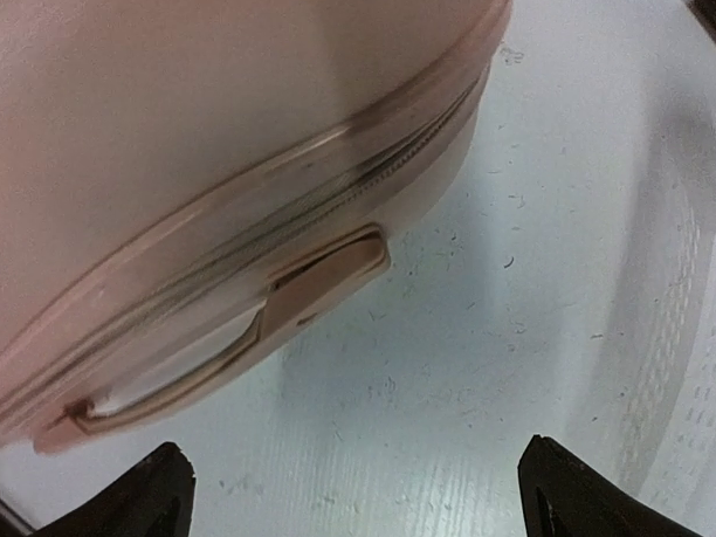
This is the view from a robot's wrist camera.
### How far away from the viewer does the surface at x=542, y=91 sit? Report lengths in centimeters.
21.2 cm

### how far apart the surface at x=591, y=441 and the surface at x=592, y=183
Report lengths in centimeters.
14.1 cm

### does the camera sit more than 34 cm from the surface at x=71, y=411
Nope

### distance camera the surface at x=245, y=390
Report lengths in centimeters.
22.2 cm

